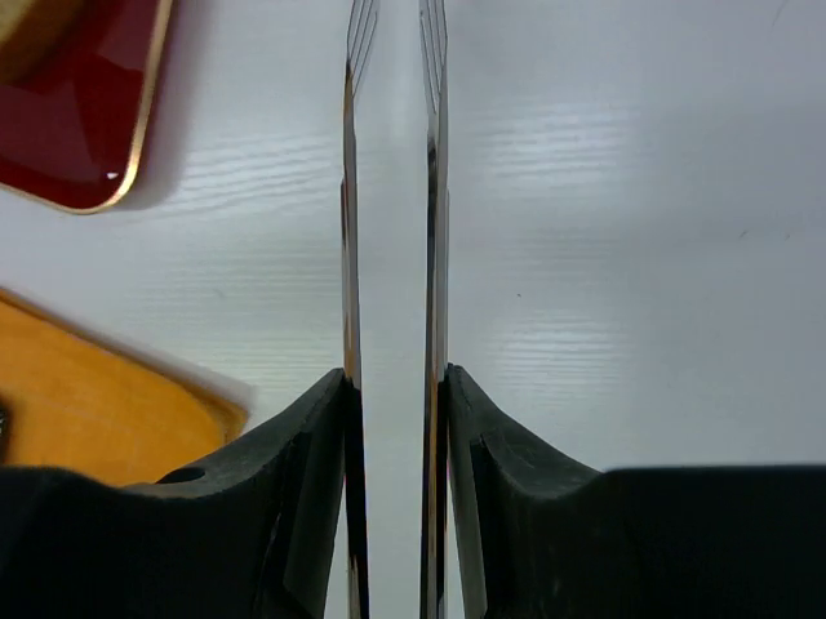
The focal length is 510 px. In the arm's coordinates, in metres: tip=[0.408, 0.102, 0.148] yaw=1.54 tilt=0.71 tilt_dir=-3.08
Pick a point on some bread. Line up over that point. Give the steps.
Bread: at (32, 25)
Spot straight below the gripper: (423, 316)
Offset right in the picture ≈ -0.158 m
Offset up in the picture ≈ 0.129 m
Picture right, in the arm's axes = (cos(yaw), sin(yaw)) = (cos(1.54), sin(1.54)) = (0.031, 1.000)
Picture up, in the arm's axes = (-sin(yaw), cos(yaw)) = (-1.000, 0.031)
Move = offset right * picture right + offset up * picture up = -0.158 * (0.031, 1.000) + 0.129 * (-1.000, 0.031) = (-0.134, -0.154) m
New position = tip + move = (0.408, 0.102) + (-0.134, -0.154) = (0.274, -0.052) m
Distance to move = sqrt((-0.134)^2 + (-0.154)^2) = 0.204 m
Lined up to begin with (within 0.02 m)? 0.204 >= 0.02, so no
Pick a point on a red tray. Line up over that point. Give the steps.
Red tray: at (72, 121)
Spot straight below the gripper: (423, 316)
Offset right in the picture ≈ -0.160 m
Offset up in the picture ≈ 0.094 m
Picture right, in the arm's axes = (cos(yaw), sin(yaw)) = (cos(1.54), sin(1.54)) = (0.031, 1.000)
Picture up, in the arm's axes = (-sin(yaw), cos(yaw)) = (-1.000, 0.031)
Move = offset right * picture right + offset up * picture up = -0.160 * (0.031, 1.000) + 0.094 * (-1.000, 0.031) = (-0.099, -0.157) m
New position = tip + move = (0.408, 0.102) + (-0.099, -0.157) = (0.309, -0.055) m
Distance to move = sqrt((-0.099)^2 + (-0.157)^2) = 0.186 m
Lined up to begin with (within 0.02 m)? 0.186 >= 0.02, so no
